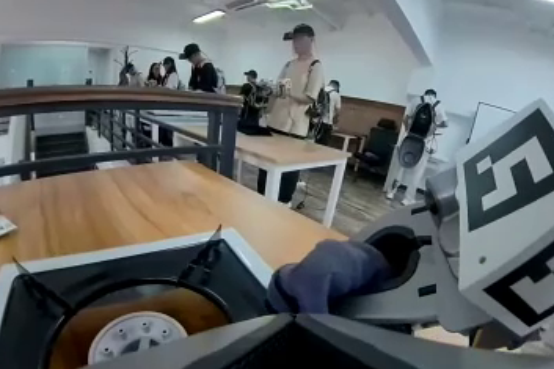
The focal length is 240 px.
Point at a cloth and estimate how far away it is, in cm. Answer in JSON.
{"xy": [325, 270], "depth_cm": 14.7}
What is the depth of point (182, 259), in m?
0.206
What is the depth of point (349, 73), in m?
4.045
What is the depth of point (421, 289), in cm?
12.2
